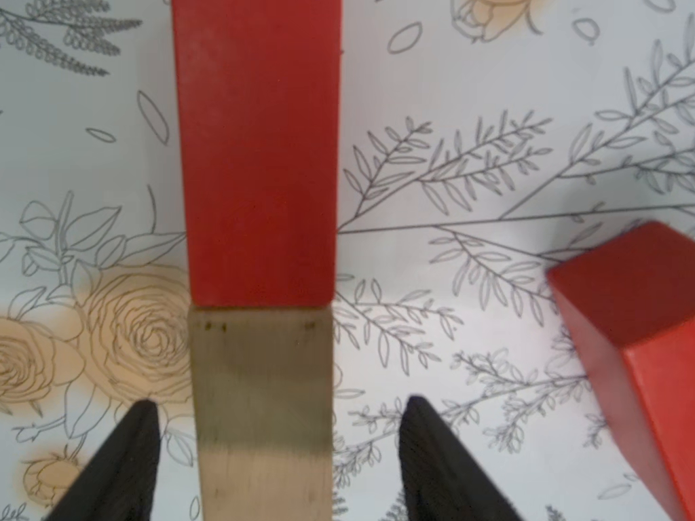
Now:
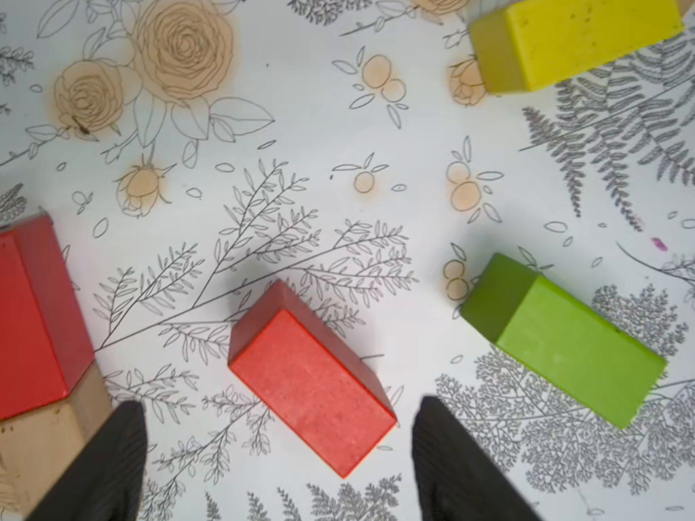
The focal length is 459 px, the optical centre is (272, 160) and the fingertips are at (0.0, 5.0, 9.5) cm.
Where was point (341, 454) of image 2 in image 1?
out of view
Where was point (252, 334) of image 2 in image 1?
[677, 311]
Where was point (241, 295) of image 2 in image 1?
[583, 225]
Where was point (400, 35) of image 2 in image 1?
out of view
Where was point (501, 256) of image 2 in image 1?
out of view
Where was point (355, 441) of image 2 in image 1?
out of view
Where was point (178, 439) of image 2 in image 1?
[397, 394]
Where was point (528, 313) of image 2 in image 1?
out of view
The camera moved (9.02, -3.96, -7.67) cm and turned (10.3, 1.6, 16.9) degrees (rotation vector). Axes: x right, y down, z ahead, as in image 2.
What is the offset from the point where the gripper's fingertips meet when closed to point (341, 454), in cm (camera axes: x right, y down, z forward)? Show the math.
In image 1: out of view, so can't triangulate
Depth by eye ≈ 16.7 cm
Right of the camera ≈ 2.5 cm
Down from the camera ≈ 10.0 cm
Offset = (right, down, depth) − fingertips = (2.5, 10.0, 16.7) − (0.0, 5.0, 9.5) = (2.5, 5.0, 7.2) cm
Is that point where the fingertips would close? no
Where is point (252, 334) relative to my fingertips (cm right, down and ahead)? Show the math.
In image 1: (677, 311)
Lens distortion: small
Without the rotation = (677, 311) rotated by (-10.3, -1.6, -16.9) degrees = (714, 272)
Parallax in x = 714 − 252 = 462 px
Pixels from centre = 714 − 272 = 442 px
Depth = (focal length × move right − pixels from centre × move ahead) / parallax = (459 × 9.02 − 442 × (-7.67)) / 462 = (4140.18 − (-3390.14)) / 462 = 7530.32 / 462 = 16.3 cm
Right of the camera ≈ -0.7 cm
Down from the camera ≈ 5.8 cm
Offset = (right, down, depth) − fingertips = (-0.7, 5.8, 16.3) − (0.0, 5.0, 9.5) = (-0.7, 0.8, 6.8) cm
Is that point where the fingertips would close? no
